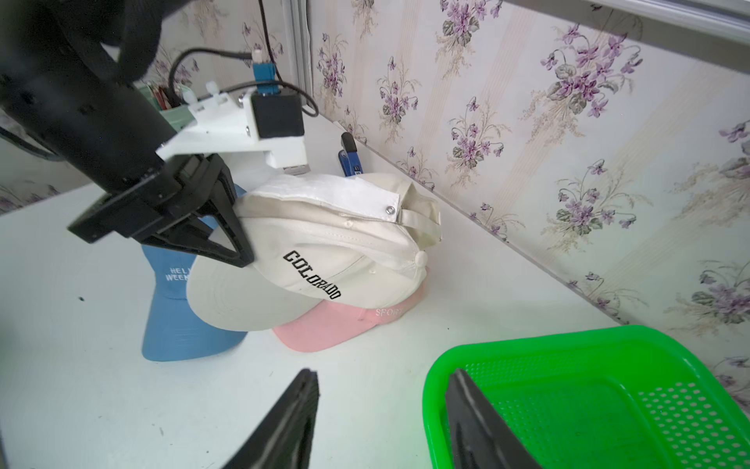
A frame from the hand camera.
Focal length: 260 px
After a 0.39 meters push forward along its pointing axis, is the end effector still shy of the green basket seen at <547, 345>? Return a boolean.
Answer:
false
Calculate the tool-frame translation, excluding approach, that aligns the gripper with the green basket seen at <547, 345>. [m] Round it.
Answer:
It's 0.21 meters to the right and 0.18 meters down.
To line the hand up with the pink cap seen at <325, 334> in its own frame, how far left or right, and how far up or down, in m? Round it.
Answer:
The sideways and vertical offset from the gripper's axis to the pink cap seen at <325, 334> is 0.08 meters to the left and 0.21 meters down.
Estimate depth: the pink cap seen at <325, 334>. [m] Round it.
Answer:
I'd say 0.39 meters.
